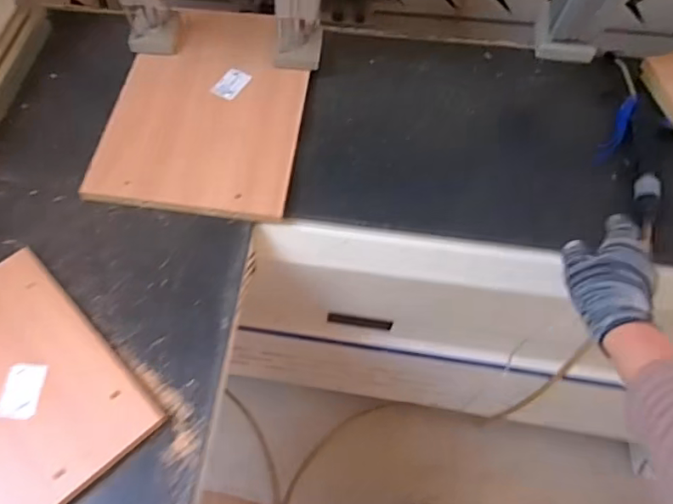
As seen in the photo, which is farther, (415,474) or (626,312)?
(415,474)

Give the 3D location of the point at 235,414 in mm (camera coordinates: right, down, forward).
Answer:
(-265, 421, 1375)

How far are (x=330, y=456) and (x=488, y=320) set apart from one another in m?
0.63

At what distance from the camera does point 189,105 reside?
83.7 cm

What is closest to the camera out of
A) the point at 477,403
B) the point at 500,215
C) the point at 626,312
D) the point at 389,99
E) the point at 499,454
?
the point at 626,312

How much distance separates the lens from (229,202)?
0.75 meters

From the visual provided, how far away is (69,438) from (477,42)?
2.912 feet

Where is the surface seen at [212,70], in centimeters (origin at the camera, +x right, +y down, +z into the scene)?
(-20.4, -29.4, 87.7)

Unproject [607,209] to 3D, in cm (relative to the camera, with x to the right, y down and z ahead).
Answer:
(36.6, -5.7, 82.9)

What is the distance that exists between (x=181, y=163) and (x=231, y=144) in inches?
3.12

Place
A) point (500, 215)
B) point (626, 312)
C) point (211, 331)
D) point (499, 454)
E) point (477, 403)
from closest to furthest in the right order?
point (626, 312), point (211, 331), point (500, 215), point (477, 403), point (499, 454)

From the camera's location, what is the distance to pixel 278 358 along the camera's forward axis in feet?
3.74

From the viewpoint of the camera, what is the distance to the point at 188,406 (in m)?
0.60

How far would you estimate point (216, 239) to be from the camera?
0.72 metres

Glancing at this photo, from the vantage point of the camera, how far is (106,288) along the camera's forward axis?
0.67 m

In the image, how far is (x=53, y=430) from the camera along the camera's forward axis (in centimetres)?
55.0

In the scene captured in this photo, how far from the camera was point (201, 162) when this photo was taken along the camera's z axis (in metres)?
0.78

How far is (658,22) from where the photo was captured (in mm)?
1761

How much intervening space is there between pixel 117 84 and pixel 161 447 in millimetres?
583

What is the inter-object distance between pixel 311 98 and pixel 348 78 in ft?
0.26

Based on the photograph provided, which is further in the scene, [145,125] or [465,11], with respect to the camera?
[465,11]

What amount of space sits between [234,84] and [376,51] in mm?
254

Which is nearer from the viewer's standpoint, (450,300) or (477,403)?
(450,300)
